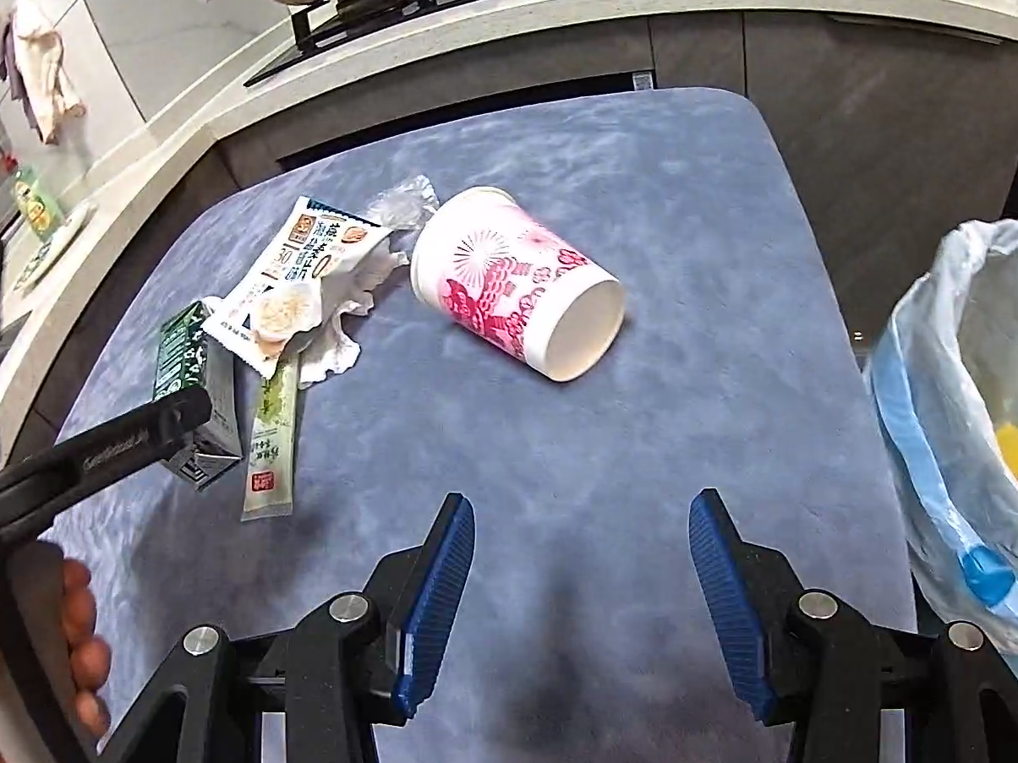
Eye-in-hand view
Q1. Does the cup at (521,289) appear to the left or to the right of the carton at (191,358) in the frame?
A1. right

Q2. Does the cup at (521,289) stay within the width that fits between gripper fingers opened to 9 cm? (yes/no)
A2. yes

